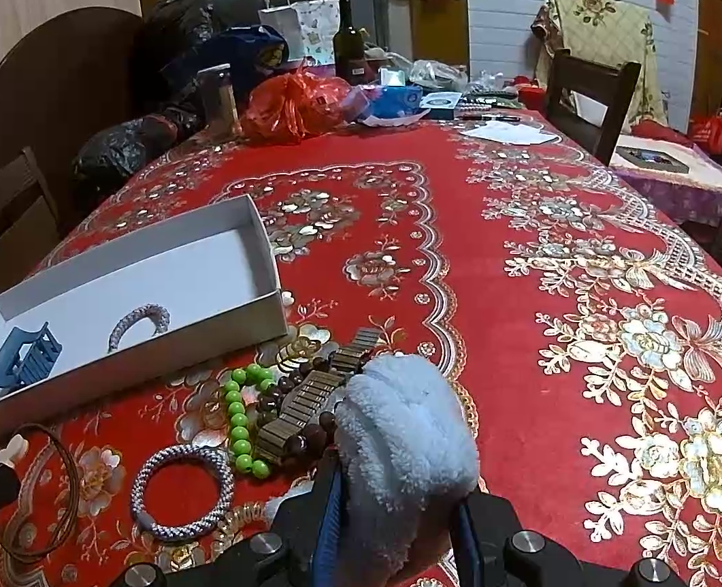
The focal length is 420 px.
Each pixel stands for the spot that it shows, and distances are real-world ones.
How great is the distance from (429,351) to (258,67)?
0.899 meters

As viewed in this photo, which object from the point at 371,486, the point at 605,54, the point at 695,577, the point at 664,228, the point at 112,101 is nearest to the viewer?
the point at 371,486

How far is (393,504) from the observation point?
83mm

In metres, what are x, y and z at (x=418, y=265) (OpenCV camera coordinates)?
(0.046, -0.022, 0.335)

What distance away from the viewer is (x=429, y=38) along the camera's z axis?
2390 mm

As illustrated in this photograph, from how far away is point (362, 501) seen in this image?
88 mm

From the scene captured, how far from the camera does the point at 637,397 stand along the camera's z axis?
0.656 ft

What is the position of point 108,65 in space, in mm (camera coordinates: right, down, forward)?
(-899, -854, 1142)

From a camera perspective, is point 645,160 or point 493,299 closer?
point 493,299

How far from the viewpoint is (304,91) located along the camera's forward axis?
743 millimetres

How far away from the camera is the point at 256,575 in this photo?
0.205ft

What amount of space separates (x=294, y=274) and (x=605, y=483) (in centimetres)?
27.3

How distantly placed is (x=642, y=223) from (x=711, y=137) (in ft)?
9.768

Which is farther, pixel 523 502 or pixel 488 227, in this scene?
pixel 488 227

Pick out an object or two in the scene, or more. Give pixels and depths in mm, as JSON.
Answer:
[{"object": "bottle", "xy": [350, 44], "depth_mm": 921}, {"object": "red floral tablecloth", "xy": [588, 282], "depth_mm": 295}, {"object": "jar", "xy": [220, 99], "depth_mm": 832}, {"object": "fluffy pale blue scrunchie", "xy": [407, 453], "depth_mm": 87}]

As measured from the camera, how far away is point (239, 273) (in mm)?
354

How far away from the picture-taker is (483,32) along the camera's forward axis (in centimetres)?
233.5

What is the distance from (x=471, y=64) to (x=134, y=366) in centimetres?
290.3
